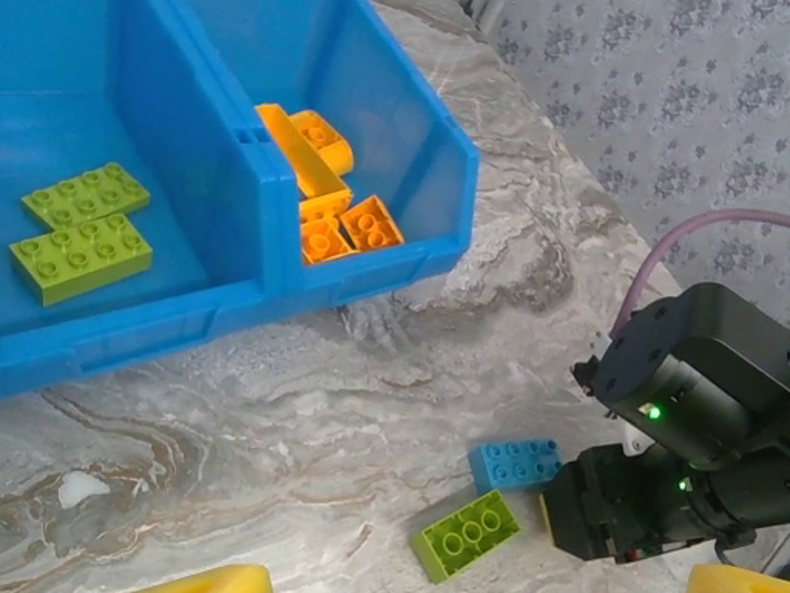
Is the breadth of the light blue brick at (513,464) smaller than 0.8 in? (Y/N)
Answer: N
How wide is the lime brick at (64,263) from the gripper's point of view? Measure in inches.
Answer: 1.4
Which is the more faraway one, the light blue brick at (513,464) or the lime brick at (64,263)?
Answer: light blue brick
